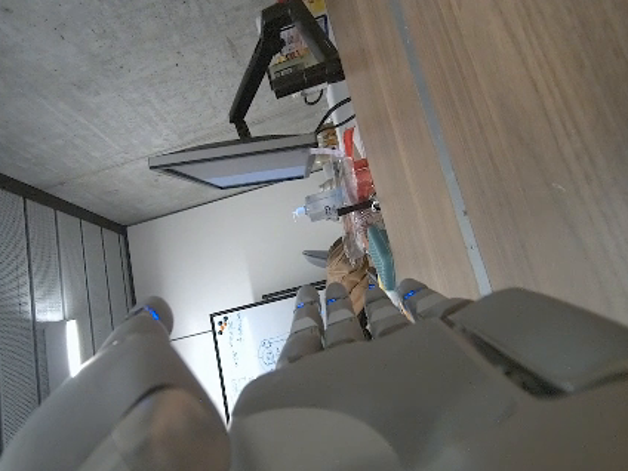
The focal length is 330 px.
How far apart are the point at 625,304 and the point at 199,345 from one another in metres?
2.388

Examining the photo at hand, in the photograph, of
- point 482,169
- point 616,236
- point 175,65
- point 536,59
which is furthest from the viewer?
point 175,65

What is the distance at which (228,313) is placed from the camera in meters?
2.015

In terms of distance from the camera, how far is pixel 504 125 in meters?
0.205

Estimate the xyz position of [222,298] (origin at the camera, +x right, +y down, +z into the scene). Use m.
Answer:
(-0.669, 0.421, 2.289)

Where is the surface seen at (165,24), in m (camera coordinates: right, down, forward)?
(-0.510, -0.654, 1.111)

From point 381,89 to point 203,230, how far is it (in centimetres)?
219.9

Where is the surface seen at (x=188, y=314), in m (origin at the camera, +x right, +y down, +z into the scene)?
(-0.923, 0.534, 2.275)

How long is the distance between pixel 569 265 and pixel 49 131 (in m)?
1.805

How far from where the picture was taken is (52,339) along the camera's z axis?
1.496 meters

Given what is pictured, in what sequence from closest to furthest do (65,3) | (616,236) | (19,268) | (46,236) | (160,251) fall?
(616,236), (65,3), (19,268), (46,236), (160,251)

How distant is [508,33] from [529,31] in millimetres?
16

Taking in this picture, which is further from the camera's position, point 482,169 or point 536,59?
point 482,169

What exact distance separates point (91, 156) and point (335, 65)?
149.2 centimetres

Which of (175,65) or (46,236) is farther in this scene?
(46,236)

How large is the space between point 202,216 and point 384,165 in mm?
2181

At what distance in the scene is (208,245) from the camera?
2.381 m

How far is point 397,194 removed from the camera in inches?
16.96

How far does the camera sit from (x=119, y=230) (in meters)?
2.337

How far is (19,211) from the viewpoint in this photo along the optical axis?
154.5 centimetres

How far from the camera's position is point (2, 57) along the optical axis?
3.328 feet

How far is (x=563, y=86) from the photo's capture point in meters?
0.160

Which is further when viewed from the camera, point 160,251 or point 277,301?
point 160,251
